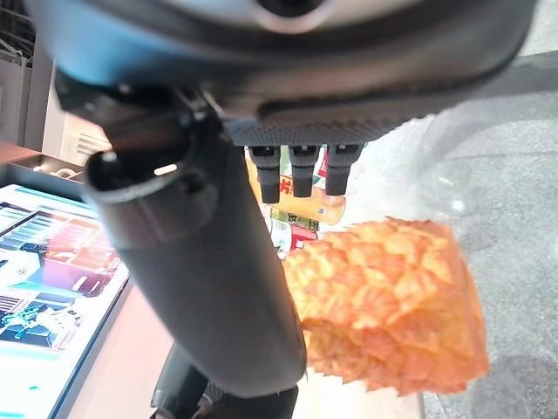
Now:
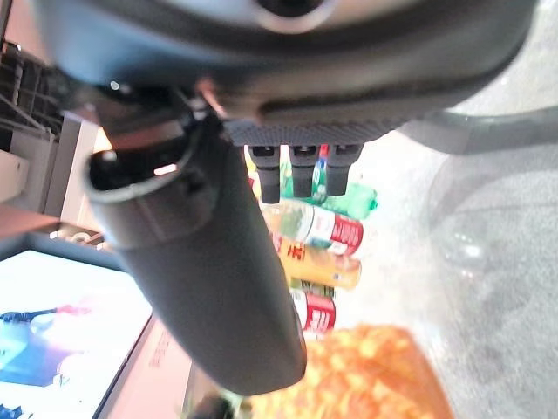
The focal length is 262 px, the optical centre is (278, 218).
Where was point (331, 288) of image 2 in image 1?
[316, 222]
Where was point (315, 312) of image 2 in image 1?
[299, 241]
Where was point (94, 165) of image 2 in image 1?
on the gripper
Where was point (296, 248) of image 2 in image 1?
[284, 182]
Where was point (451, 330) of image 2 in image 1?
hidden
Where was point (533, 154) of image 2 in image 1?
[529, 101]
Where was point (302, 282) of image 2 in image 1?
[289, 216]
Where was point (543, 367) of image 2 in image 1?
[498, 299]
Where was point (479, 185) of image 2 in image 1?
[472, 132]
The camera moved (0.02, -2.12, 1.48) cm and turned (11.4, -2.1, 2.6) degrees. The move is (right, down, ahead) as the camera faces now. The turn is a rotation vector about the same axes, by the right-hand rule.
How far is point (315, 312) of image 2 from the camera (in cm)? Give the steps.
In image 1: (299, 241)
Lens distortion: small
With the camera's turn undone = (299, 241) rotated by (-11.4, 2.1, -2.6) degrees = (312, 294)
Disparity in y = 294 - 312 = -18 px
Pixels from centre = 294 - 218 = 76 px
Depth = (focal length * move down - pixels from centre * move ahead) / disparity = (262 * (-2.12) - 76 * 1.48) / (-18) = (-555.44 - 112.48) / (-18) = -667.92 / (-18) = 37.1 cm
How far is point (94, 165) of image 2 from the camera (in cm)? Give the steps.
In image 1: it moves with the camera, so can't triangulate
Depth ≈ 4.5 cm
